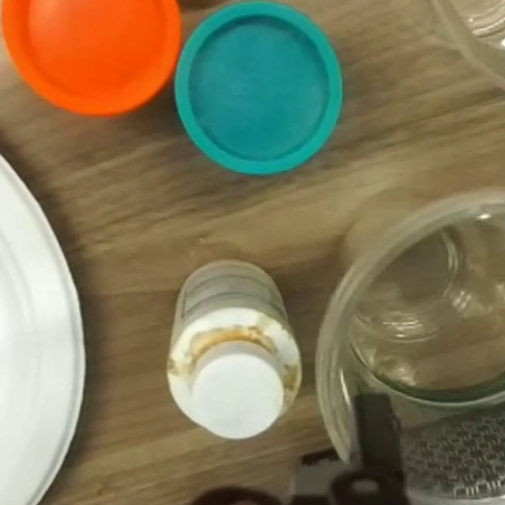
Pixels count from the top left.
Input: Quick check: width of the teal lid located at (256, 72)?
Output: The breadth of the teal lid located at (256, 72) is about 0.051 m.
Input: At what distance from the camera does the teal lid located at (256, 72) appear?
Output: The depth of the teal lid located at (256, 72) is 0.250 m.
